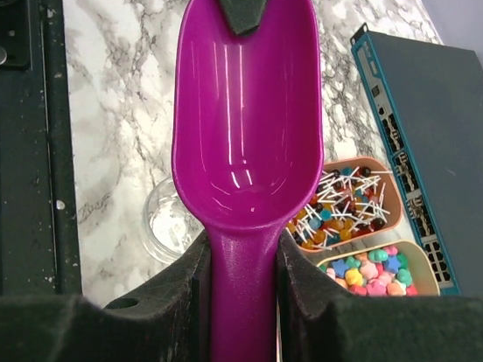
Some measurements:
end effector tip to the purple scoop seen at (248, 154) distance (millimetres):
36
